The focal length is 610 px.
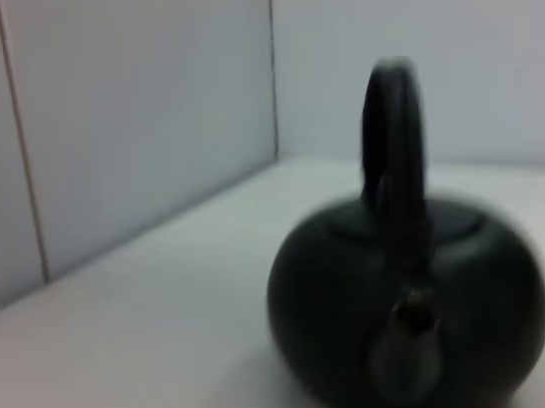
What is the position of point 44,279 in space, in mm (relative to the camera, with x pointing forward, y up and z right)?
(461, -58, -174)

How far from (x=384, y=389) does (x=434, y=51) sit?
1.721 feet

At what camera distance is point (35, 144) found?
445 millimetres

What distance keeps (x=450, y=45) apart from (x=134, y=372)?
20.00 inches

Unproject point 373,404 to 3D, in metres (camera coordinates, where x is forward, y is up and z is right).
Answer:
(0.260, -0.086, 0.043)

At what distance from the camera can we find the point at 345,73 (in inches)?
28.79

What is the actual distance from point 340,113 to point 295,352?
1.662ft

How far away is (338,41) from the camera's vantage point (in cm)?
72.2

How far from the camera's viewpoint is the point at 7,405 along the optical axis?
1.032 feet

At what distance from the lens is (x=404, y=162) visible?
245 millimetres

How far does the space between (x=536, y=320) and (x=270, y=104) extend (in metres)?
0.535

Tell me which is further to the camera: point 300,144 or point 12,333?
point 300,144

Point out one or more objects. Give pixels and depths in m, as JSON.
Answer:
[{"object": "teapot", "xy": [407, 314], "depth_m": 0.202}]

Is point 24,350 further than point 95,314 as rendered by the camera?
No

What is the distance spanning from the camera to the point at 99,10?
49.0 cm

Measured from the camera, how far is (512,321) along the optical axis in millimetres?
256

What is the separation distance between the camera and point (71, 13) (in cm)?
46.5

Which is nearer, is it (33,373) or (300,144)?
(33,373)
